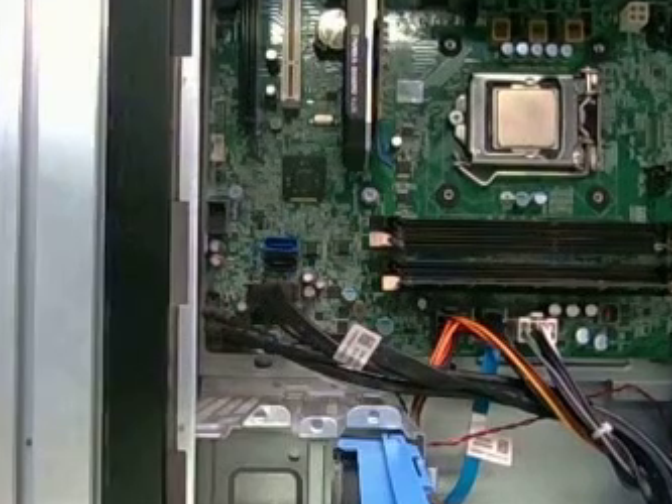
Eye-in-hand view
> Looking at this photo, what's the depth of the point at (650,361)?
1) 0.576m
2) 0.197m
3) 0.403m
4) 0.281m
3)
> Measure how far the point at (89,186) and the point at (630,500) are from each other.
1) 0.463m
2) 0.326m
2)
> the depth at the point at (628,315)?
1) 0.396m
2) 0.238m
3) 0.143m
1)
